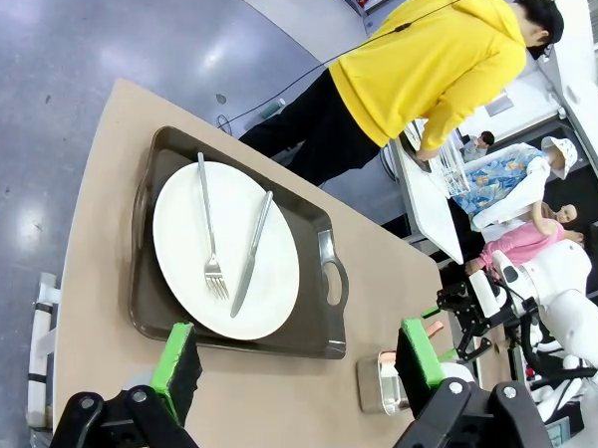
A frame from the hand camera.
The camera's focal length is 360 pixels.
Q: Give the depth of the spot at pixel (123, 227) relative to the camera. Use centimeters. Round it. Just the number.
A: 39
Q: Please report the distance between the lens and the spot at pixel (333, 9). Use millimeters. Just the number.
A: 3141
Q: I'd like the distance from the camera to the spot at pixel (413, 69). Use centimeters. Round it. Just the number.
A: 93
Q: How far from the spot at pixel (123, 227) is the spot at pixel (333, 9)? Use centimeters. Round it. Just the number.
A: 352
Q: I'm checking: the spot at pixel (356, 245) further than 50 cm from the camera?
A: Yes
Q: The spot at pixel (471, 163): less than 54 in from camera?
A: No
